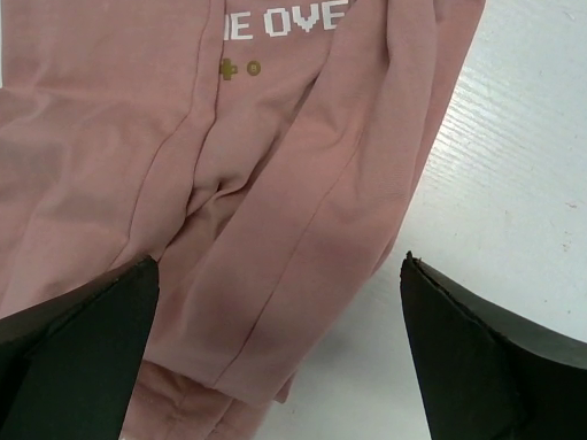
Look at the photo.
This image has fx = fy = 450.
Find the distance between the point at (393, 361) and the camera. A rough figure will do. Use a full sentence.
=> In camera coordinates, the point at (393, 361) has a depth of 0.25 m.
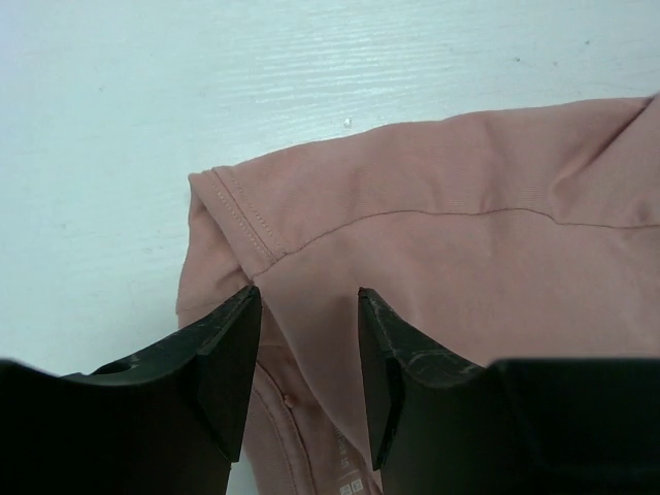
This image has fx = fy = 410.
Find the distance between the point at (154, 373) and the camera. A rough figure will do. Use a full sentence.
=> In camera coordinates, the point at (154, 373) has a depth of 0.07 m.
